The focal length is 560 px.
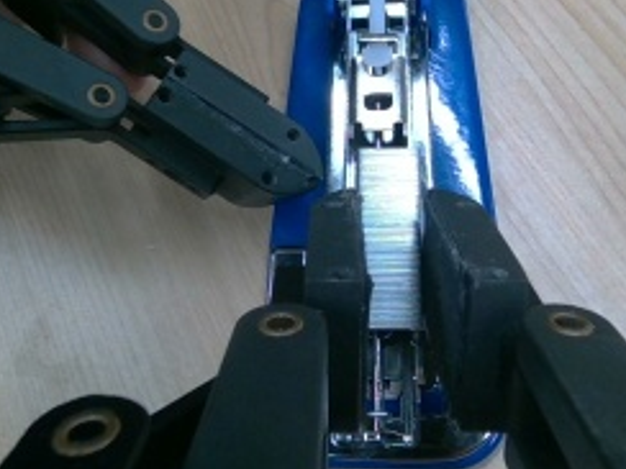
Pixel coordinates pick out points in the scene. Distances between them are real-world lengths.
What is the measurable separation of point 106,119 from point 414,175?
0.060 m

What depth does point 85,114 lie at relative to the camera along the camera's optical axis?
10.6 centimetres

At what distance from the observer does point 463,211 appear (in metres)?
0.090

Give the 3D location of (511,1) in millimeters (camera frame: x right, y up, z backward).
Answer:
(60, 71, -163)

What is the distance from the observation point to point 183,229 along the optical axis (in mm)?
158

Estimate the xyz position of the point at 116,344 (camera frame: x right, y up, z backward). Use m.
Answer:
(-0.051, -0.029, -0.152)

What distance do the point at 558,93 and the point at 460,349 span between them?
0.107 m

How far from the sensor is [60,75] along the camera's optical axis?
0.105m

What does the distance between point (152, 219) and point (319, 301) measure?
0.099 m

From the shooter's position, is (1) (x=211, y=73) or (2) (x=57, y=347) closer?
(1) (x=211, y=73)

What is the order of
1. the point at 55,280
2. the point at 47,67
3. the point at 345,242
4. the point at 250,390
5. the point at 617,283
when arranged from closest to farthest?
the point at 250,390
the point at 345,242
the point at 47,67
the point at 617,283
the point at 55,280

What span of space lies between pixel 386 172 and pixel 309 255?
0.028m

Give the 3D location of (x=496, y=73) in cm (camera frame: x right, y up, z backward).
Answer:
(5.3, 4.7, -15.7)

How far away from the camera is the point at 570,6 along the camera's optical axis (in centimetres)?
15.9

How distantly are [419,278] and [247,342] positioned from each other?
3.8 centimetres

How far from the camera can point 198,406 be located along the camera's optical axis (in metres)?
0.069

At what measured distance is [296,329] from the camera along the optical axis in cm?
7.0

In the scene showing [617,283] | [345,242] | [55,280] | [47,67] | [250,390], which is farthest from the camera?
[55,280]

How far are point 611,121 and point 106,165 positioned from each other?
14.5 cm

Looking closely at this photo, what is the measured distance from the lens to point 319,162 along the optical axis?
0.108 m

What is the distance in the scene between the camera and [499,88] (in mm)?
155

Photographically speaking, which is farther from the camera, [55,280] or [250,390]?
[55,280]

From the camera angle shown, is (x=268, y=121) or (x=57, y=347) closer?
(x=268, y=121)
